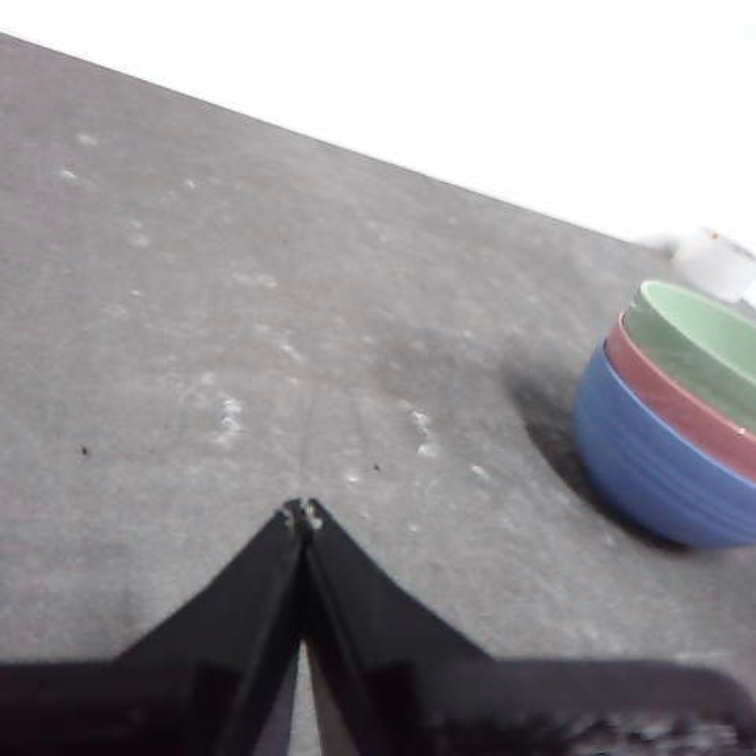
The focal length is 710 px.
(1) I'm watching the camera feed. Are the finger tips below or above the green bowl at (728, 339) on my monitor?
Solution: Below
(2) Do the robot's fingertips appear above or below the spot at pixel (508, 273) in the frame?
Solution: Below
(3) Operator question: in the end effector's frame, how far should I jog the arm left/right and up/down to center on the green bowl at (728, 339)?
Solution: Right: 273 mm, down: 65 mm
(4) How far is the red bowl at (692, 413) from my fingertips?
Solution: Approx. 297 mm
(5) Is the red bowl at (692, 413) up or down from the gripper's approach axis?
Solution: Down
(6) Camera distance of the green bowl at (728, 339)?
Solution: Approx. 460 mm
